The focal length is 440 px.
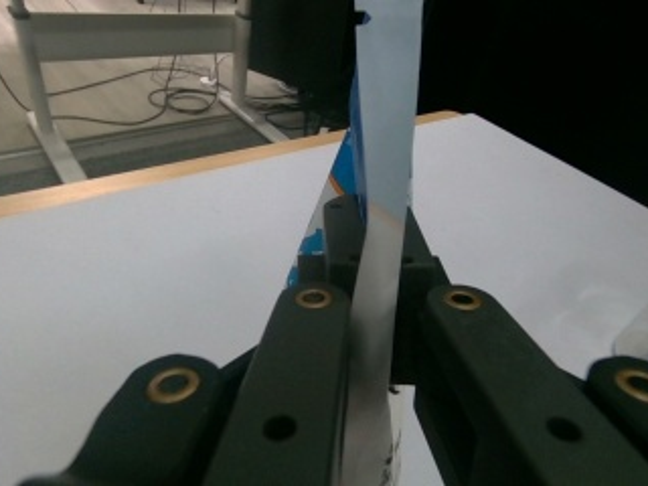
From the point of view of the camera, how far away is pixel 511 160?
1.653 feet

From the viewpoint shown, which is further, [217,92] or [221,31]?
[217,92]

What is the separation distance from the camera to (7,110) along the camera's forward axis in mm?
1603

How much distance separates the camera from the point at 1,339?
21.7 cm

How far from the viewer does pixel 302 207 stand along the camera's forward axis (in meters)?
0.355

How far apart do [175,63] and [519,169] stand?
216.6cm

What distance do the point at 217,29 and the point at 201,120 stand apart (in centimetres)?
36.3

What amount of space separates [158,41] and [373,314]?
1800mm

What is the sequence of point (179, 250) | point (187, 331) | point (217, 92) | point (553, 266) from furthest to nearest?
point (217, 92)
point (553, 266)
point (179, 250)
point (187, 331)

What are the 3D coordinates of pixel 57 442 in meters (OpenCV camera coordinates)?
(-0.112, 0.084, 0.186)

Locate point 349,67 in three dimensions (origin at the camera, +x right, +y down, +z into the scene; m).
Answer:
(0.103, -0.705, 1.758)

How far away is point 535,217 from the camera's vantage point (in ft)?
1.356

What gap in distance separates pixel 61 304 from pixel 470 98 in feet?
4.701

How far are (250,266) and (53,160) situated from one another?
4.500ft

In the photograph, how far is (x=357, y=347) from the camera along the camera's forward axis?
81 mm

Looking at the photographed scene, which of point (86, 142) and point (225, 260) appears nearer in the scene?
point (225, 260)

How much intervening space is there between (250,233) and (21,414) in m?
0.169

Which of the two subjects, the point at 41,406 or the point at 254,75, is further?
the point at 254,75

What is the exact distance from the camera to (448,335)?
6.7 cm

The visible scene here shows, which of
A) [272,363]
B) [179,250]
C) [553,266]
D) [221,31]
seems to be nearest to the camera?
[272,363]

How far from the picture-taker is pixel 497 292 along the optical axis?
319mm

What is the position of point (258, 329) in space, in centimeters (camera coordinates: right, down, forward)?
(-3.8, 4.9, 25.2)

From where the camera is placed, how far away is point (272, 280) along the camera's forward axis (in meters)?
0.285
